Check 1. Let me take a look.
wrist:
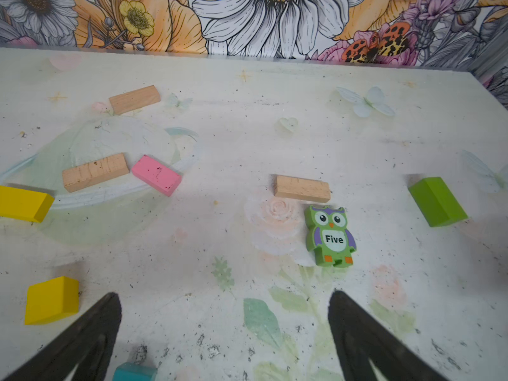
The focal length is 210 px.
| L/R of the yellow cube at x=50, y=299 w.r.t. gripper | left |
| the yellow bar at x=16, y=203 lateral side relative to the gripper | left |
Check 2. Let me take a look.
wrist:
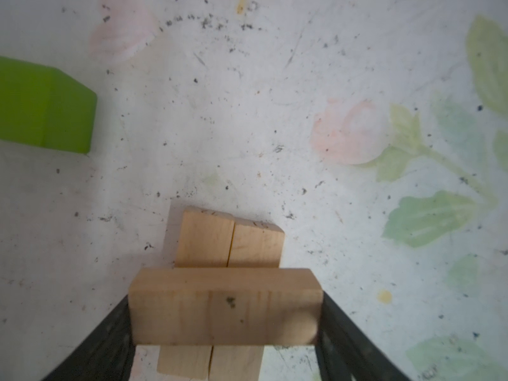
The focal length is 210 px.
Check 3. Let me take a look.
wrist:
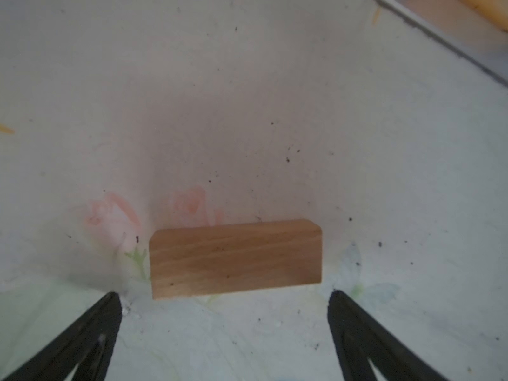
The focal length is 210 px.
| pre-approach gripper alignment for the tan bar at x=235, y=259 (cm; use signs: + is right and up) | [+0, +2] |
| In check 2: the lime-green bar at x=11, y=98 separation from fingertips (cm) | 11 |
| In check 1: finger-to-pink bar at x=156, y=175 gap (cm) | 22 |
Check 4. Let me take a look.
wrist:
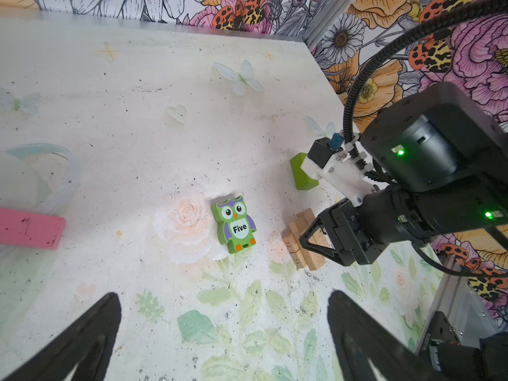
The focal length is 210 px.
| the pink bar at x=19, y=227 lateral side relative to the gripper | left |
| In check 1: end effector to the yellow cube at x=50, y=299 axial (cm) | 7 |
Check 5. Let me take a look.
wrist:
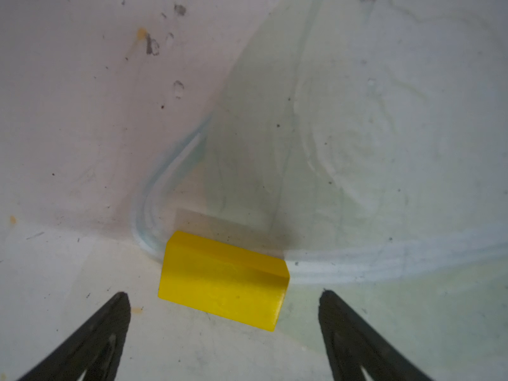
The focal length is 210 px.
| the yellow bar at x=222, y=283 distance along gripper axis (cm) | 1 |
